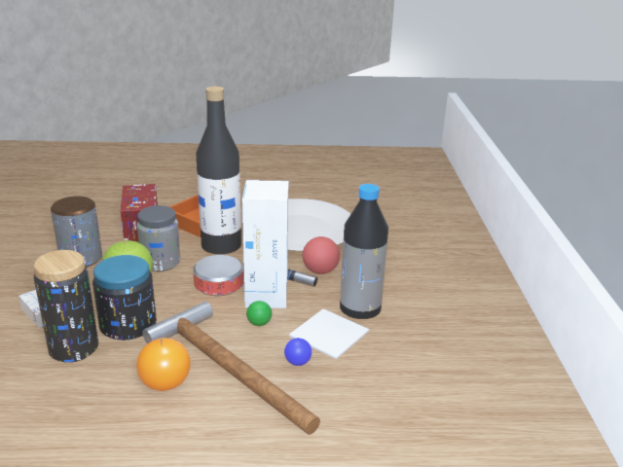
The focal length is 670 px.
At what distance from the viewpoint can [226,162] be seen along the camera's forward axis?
1151 millimetres

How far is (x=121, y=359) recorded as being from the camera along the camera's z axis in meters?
0.957

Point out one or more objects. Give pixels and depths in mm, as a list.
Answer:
- jar (160, 235): 1133 mm
- bottle (364, 257): 1007 mm
- can (77, 228): 1136 mm
- box (266, 242): 1024 mm

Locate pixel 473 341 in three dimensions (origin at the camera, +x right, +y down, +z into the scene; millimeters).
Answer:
(248, 166, 1016)

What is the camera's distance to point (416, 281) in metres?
1.165

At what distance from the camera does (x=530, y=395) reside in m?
0.912

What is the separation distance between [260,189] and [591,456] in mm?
580

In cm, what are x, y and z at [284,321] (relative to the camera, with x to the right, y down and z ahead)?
(-4.2, 13.9, 105.0)

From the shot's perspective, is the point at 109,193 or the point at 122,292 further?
the point at 109,193

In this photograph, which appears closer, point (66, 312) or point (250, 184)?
point (66, 312)

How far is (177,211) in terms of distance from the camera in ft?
4.423

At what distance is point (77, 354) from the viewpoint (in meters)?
0.939

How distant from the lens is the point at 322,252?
113.8cm

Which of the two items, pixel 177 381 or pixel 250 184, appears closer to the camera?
pixel 177 381

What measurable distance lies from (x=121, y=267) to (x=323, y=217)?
1.631 feet

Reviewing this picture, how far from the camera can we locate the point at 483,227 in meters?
1.358

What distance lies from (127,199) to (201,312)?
35.1cm

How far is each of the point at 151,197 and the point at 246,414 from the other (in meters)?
0.562
